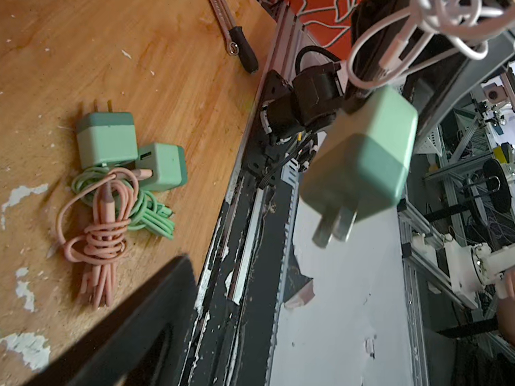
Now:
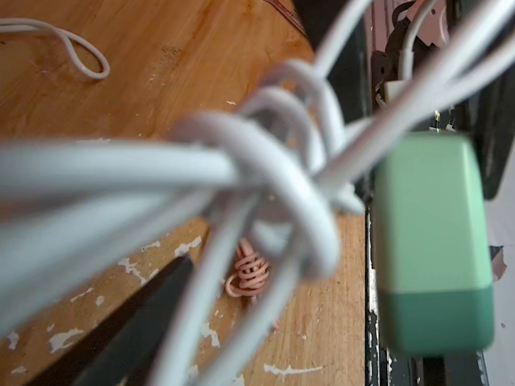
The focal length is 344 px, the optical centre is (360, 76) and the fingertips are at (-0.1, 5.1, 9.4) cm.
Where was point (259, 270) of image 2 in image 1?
[114, 241]
